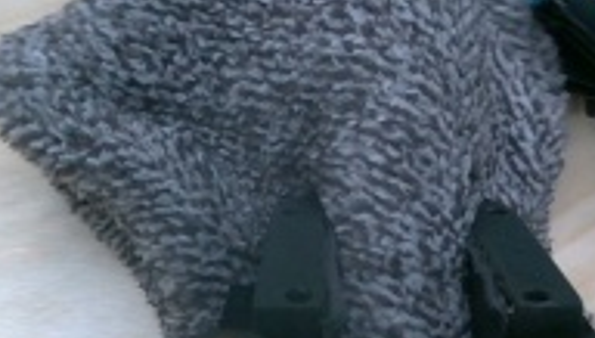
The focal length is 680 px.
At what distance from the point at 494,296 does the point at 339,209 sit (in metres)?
0.022

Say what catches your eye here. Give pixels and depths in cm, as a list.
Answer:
- grey terry cloth [317,69]: 9.0 cm

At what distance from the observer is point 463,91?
9.1 cm

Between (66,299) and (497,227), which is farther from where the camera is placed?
(66,299)

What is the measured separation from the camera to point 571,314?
69mm

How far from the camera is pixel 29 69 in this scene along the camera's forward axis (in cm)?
8.8

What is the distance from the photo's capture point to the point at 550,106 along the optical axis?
0.333ft

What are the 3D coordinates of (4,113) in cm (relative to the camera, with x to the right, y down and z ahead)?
(-3.7, -0.7, 8.7)

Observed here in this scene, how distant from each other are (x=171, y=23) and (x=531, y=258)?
0.055 meters

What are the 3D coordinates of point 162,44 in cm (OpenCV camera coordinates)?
(-1.8, -1.6, 9.2)

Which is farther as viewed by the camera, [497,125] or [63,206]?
[63,206]

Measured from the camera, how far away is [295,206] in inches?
3.54

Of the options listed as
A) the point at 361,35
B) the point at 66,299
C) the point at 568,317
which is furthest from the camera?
the point at 66,299

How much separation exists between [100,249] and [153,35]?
46 millimetres

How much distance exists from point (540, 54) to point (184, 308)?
2.56 inches

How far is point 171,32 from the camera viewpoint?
9.2 cm

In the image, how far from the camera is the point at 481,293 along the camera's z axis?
75 millimetres

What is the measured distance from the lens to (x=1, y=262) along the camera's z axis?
0.390 ft
